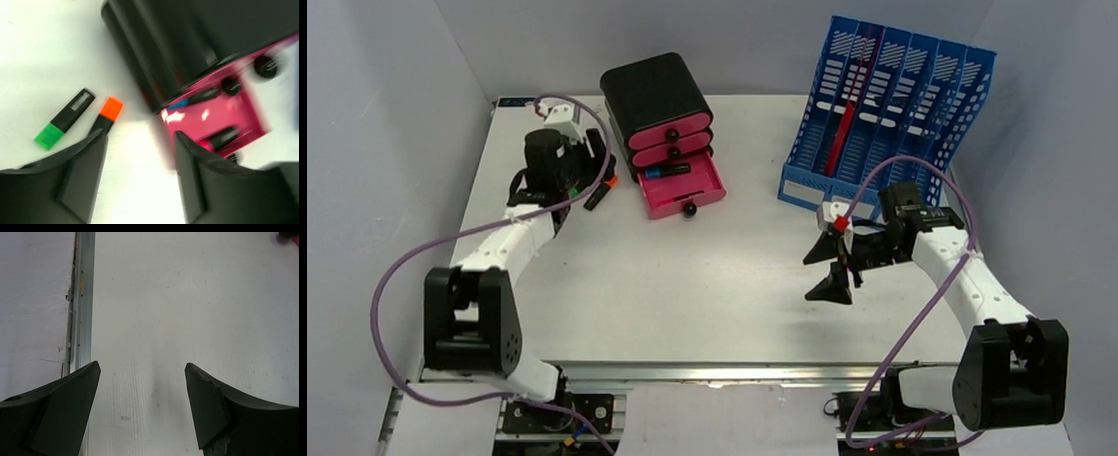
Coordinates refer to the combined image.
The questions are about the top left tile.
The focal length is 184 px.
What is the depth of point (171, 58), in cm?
17.1
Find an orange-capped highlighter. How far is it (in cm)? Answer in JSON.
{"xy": [108, 112], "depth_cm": 28.4}
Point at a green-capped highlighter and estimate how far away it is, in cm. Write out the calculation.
Position in the image: (65, 119)
Edges: (40, 145), (90, 92)
Span in pixels = sqrt((90 - 40)**2 + (145 - 92)**2) = 73 px
Real span ~ 10.4 cm
Distance from the camera = focal length * real span / span in pixels = 184 * 10.4 / 73 = 26.2 cm
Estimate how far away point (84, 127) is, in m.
0.284
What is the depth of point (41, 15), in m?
0.310
